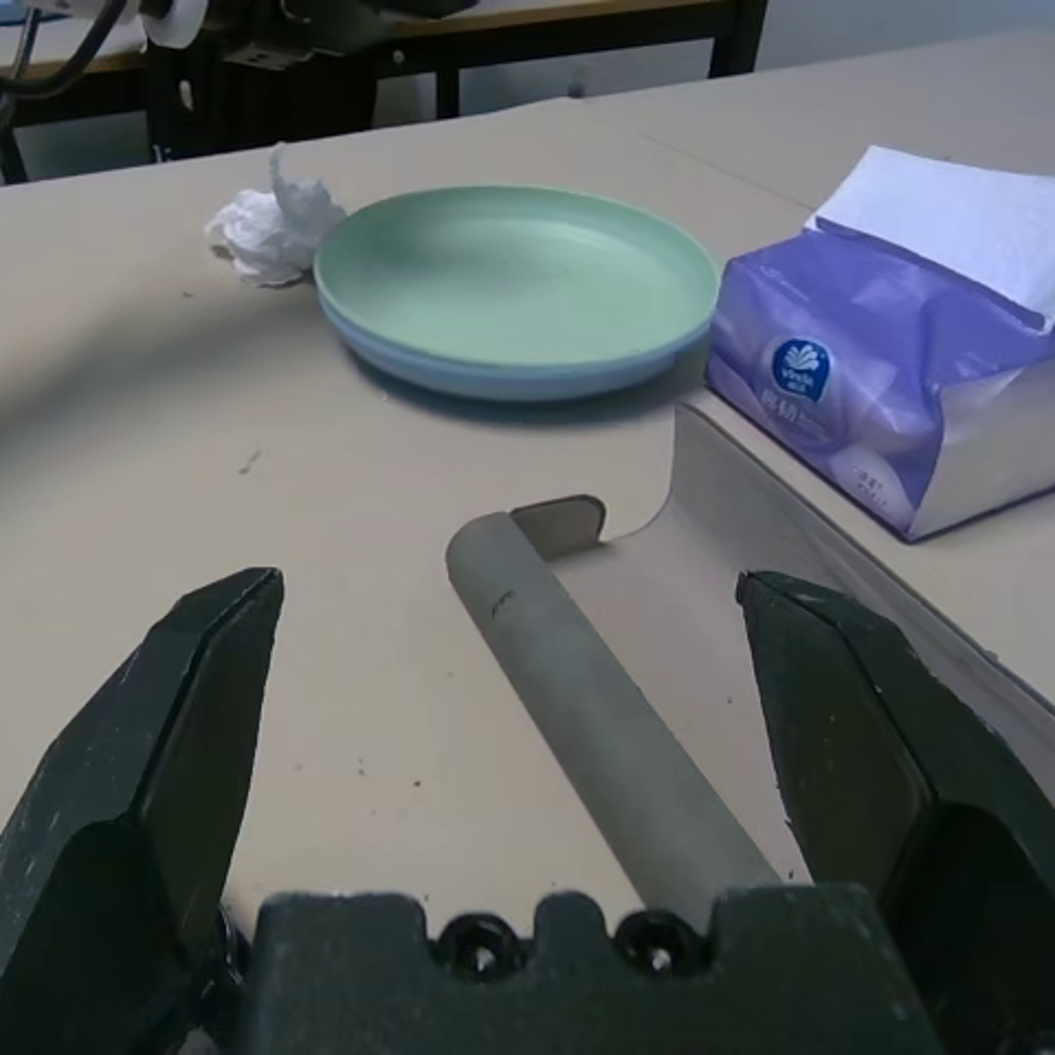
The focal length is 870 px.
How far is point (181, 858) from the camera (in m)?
0.086
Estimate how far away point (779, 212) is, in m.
0.535
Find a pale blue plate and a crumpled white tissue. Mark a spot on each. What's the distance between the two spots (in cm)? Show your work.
Pale blue plate: at (451, 370), depth ≈ 34.0 cm
Crumpled white tissue: at (269, 220), depth ≈ 45.6 cm
Gap across the image ≈ 13.6 cm
Depth gap = 45.6 - 34.0 = 11.6 cm
Straight-line distance = √(gap across the image² + depth gap²) = √(13.6² + 11.6²) = 17.9 cm
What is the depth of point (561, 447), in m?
0.339
